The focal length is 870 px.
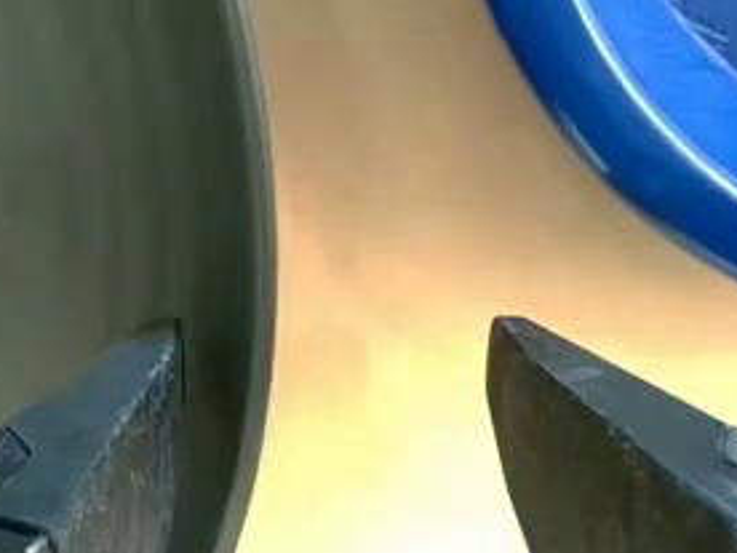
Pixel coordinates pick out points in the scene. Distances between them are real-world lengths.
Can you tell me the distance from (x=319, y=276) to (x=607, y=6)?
52 mm

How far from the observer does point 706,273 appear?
12.7 cm

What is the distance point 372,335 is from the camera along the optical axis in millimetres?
128

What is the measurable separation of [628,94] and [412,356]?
49 millimetres

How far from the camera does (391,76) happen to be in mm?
118

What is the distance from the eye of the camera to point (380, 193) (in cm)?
12.3

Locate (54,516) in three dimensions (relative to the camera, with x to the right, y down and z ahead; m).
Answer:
(-0.022, 0.017, 0.059)

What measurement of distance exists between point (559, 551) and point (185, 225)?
0.203 ft

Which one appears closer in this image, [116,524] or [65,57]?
[116,524]

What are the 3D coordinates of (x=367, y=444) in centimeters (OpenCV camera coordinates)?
(-0.1, 2.5, 13.3)

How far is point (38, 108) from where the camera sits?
11.4 centimetres

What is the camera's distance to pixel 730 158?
4.14 inches

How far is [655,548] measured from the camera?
3.00 inches

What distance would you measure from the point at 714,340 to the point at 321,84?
0.066 meters

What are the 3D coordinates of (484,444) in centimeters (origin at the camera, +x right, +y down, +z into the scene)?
(1.7, 2.5, 13.3)

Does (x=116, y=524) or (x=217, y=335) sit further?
(x=217, y=335)

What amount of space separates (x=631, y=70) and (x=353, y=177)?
40 millimetres

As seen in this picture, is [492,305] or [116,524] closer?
[116,524]

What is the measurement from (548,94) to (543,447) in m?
0.039

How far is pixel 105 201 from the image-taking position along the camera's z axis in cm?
11.8

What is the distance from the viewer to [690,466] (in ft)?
0.242
